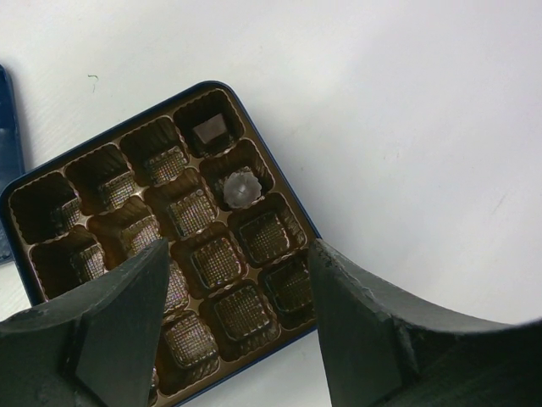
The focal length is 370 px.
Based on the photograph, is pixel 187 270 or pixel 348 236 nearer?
pixel 187 270

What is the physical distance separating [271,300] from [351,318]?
7.32 inches

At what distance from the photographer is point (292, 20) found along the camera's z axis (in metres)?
0.335

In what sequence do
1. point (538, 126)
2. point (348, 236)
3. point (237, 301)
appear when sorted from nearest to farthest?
point (237, 301), point (348, 236), point (538, 126)

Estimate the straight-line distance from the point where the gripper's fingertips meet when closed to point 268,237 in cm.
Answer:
13.8

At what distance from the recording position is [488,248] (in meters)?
0.298

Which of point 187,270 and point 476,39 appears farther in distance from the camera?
point 476,39

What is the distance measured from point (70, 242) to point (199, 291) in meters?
0.102

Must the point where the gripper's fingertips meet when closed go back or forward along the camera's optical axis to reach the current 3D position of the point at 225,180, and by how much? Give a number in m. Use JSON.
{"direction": "forward", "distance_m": 0.129}

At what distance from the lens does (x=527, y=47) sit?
337 mm

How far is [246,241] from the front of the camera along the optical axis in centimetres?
28.3

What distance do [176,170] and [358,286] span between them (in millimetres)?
229

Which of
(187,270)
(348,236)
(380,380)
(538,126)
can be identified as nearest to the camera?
(380,380)

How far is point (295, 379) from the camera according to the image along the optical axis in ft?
0.891

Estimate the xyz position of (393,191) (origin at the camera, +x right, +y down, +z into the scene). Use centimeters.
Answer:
(9.8, -1.0, 30.5)

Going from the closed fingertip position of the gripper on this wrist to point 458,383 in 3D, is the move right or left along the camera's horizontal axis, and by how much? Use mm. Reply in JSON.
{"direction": "right", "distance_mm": 41}

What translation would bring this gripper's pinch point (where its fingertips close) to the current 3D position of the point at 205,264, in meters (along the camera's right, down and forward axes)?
(-0.035, 0.029, 0.122)

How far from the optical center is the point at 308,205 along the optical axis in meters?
0.299

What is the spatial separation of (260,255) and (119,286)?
194mm

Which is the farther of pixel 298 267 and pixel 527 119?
pixel 527 119

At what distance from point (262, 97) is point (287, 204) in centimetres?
11.8

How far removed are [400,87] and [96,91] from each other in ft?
0.871

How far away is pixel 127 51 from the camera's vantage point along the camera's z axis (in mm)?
322

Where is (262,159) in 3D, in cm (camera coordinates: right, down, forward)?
(-0.6, -3.0, 25.1)

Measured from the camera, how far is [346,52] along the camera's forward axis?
0.330 metres

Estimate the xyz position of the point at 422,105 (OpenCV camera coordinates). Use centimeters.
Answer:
(12.8, -8.3, 32.1)

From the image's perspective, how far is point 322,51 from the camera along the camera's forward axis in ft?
1.080
